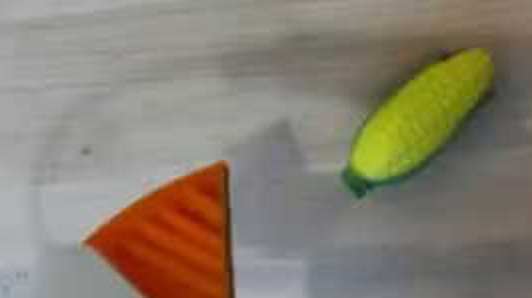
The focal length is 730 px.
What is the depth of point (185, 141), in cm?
39.2
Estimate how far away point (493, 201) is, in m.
0.37
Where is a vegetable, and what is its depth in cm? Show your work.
Location: (419, 117)
Edge pixels: (348, 188), (485, 51)
Apparent size = sqrt((485 - 348)^2 + (188 - 51)^2) = 194 px
Actual size: about 9.2 cm
Distance = focal length * actual size / apparent size = 730 * 9.2 / 194 = 34.6 cm
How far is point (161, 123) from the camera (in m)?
0.39
